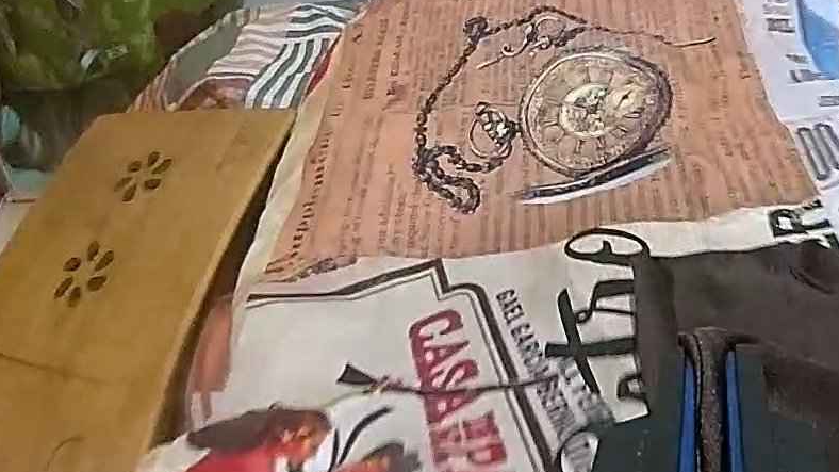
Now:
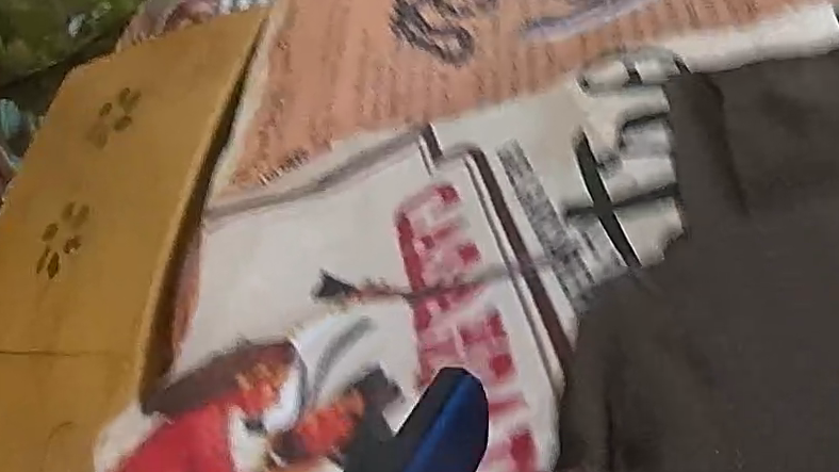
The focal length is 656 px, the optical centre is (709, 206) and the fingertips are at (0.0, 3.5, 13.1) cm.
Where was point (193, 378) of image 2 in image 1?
[231, 425]
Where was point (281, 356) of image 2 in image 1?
[320, 422]
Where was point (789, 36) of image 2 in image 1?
[730, 233]
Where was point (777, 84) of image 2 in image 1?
[714, 272]
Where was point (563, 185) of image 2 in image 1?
[547, 327]
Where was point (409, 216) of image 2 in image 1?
[421, 331]
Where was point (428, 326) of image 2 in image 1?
[437, 417]
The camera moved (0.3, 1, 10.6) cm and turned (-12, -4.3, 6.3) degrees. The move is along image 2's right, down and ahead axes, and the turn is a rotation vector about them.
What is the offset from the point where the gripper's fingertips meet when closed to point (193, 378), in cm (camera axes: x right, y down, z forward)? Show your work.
In image 1: (231, 425)
Lens distortion: too large to triangulate
Depth by eye ≈ 22.8 cm
Right of the camera ≈ -24.2 cm
Down from the camera ≈ 8.0 cm
Offset = (right, down, depth) − fingertips = (-24.2, 8.0, 22.8) − (0.0, 3.5, 13.1) = (-24.2, 4.5, 9.7) cm
Between the fingers? no
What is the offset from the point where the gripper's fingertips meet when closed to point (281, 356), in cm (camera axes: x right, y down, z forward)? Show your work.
In image 1: (320, 422)
Lens distortion: large, but it has little effect on this depth
With the camera's turn undone = (320, 422) rotated by (12, 4.3, -6.3) degrees = (417, 307)
Shift in x = 417 − 281 = 136 px
Pixels from centre = 417 − 709 = -292 px
Depth = (focal length × move right − pixels from centre × move ahead) ÷ shift = (656 × 0.3 − (-292) × 10.6) ÷ 136 = (196.8 − (-3095.2)) ÷ 136 = 3292 ÷ 136 = 24.2 cm
Right of the camera ≈ -19.1 cm
Down from the camera ≈ 6.7 cm
Offset = (right, down, depth) − fingertips = (-19.1, 6.7, 24.2) − (0.0, 3.5, 13.1) = (-19.1, 3.2, 11.1) cm
Between the fingers? no
